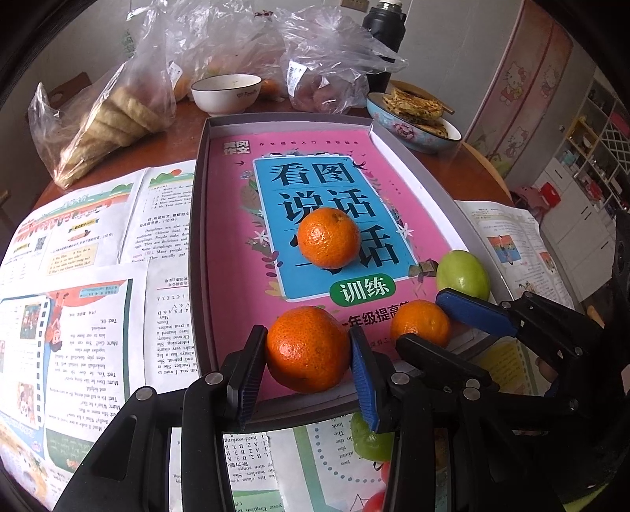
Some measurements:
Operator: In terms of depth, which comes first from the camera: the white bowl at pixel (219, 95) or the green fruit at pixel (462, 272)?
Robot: That would be the green fruit.
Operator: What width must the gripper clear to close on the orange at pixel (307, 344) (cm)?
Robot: It measures about 3.8 cm.
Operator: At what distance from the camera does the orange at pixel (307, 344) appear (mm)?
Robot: The camera is 99 mm from the orange at pixel (307, 344).
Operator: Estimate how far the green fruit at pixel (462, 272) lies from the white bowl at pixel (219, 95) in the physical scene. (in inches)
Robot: My estimate is 14.2 in.
